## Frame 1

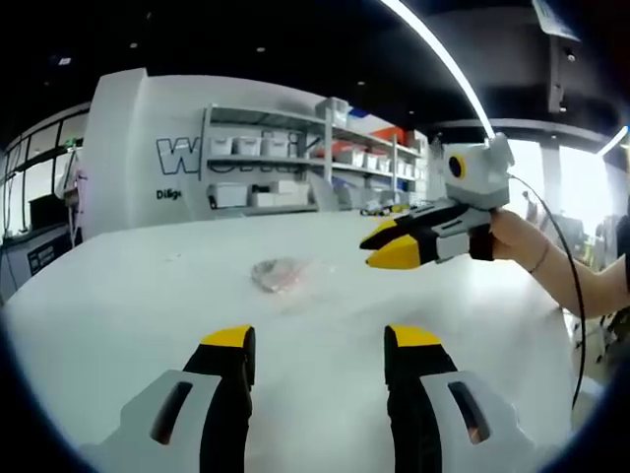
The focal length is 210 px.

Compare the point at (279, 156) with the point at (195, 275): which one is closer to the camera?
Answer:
the point at (195, 275)
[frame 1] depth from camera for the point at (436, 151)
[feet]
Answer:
13.7 ft
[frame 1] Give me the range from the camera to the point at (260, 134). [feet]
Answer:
8.7 ft
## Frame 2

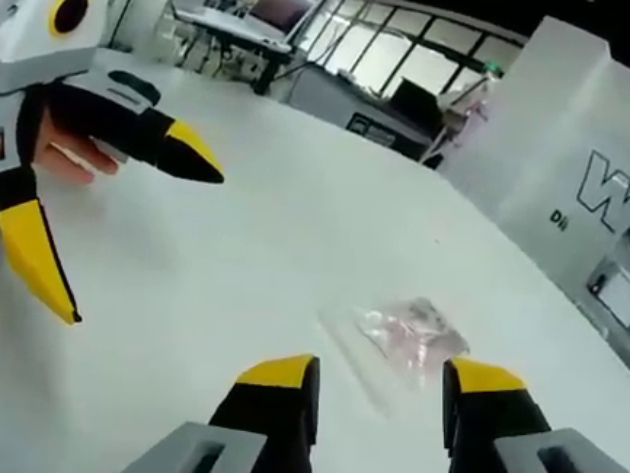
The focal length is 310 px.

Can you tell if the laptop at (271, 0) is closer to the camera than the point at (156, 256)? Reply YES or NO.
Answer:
NO
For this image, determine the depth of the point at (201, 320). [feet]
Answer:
0.6 ft
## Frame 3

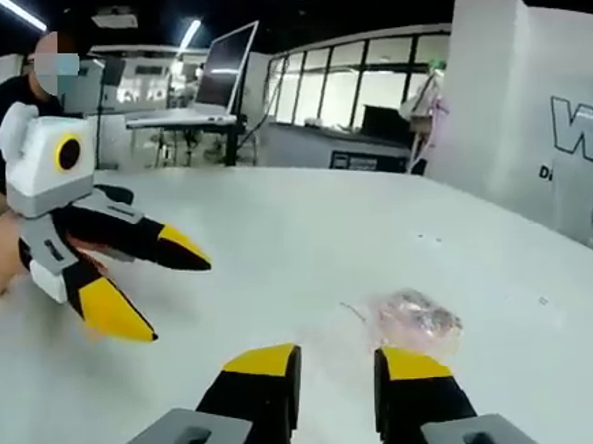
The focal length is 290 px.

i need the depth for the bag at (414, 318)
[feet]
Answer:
0.8 ft
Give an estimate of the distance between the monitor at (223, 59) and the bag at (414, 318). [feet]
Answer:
2.6 ft
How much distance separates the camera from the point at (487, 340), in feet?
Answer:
0.7 ft
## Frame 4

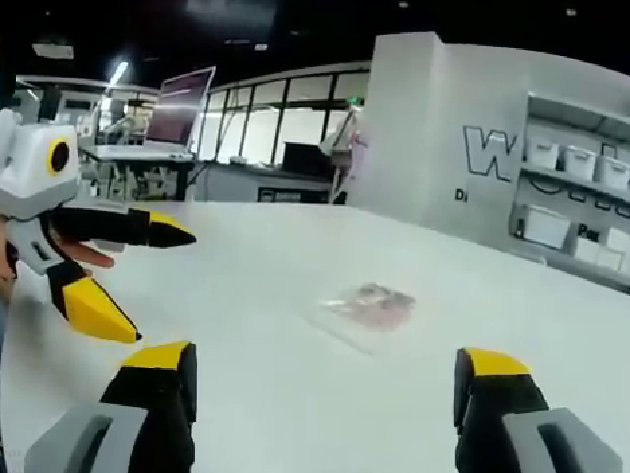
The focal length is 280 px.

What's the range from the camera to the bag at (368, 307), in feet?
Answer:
1.1 ft
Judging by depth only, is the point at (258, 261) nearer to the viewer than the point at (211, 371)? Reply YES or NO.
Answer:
NO
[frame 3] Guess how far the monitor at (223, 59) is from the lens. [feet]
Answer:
2.3 ft
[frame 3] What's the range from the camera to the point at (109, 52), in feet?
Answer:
12.4 ft
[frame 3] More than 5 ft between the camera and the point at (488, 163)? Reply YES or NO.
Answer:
YES
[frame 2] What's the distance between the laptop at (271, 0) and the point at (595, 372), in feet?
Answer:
3.9 ft
